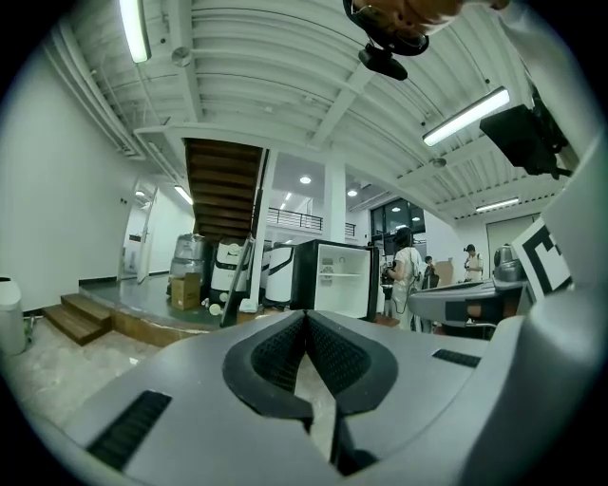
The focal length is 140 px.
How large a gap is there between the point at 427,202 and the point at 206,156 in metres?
5.71

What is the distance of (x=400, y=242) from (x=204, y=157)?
3621 millimetres

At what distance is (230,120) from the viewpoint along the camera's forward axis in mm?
1666

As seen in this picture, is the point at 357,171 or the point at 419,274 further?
the point at 357,171

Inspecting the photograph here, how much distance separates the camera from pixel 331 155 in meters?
2.25

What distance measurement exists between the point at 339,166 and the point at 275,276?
6.924 feet

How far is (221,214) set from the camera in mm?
3224

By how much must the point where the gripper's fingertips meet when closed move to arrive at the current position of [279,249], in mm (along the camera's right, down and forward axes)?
(-419, 45, 2103)

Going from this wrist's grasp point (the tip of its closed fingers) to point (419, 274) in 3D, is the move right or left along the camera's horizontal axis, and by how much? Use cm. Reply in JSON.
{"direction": "right", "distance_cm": 134.2}

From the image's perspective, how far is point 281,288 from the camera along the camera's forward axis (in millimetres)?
2112

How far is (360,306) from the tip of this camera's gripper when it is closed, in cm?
104.1

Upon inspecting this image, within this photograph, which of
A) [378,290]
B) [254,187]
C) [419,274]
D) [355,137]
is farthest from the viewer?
[254,187]

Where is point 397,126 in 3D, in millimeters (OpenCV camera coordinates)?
(1434, -1828, 1641)

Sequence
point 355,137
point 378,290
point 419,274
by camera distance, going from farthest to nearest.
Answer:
point 355,137 > point 419,274 > point 378,290

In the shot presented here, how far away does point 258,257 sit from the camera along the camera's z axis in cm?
189.6

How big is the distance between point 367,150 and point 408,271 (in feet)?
7.38

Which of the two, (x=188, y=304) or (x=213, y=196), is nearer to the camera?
(x=188, y=304)

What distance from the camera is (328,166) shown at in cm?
233.3

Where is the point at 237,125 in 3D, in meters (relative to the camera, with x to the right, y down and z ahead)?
(-1.045, -1.807, 1.709)

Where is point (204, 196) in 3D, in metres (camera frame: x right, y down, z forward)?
(-2.350, -1.071, 2.831)

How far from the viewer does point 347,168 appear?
248.0cm

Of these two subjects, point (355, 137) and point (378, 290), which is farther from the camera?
point (355, 137)

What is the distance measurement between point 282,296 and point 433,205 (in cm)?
505.2

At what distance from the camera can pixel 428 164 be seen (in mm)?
2151

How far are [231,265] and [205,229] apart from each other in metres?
1.93

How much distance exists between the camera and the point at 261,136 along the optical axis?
184.4 cm

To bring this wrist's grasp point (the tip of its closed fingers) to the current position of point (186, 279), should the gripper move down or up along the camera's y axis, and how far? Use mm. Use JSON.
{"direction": "down", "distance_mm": 513}
